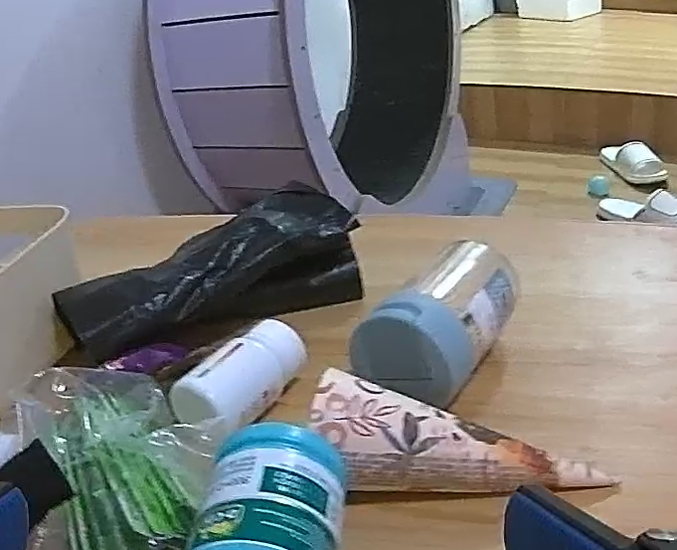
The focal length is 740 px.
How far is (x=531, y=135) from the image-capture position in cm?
205.3

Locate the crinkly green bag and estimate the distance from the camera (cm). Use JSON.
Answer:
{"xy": [116, 478], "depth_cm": 24.3}

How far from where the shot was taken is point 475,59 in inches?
93.04

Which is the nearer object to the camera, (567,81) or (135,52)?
(135,52)

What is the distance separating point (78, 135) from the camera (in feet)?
3.879

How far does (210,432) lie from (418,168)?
135.3 centimetres

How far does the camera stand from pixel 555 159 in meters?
1.931

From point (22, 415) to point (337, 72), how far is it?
1575 millimetres

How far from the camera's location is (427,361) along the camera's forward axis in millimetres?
283

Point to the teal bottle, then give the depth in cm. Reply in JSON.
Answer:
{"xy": [260, 548], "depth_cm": 19.3}

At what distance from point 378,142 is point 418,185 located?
0.183 meters

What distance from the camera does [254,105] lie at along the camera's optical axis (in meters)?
1.124

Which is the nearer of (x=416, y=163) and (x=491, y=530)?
(x=491, y=530)

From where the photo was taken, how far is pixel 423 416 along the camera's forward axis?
0.254m

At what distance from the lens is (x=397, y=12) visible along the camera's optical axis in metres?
1.686

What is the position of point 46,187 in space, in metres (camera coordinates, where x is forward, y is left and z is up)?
(1.137, 0.472, 0.147)

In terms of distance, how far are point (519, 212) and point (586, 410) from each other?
142.5cm

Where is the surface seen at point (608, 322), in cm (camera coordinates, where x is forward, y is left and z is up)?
(34.3, -13.2, -2.2)

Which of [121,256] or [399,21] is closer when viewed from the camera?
[121,256]
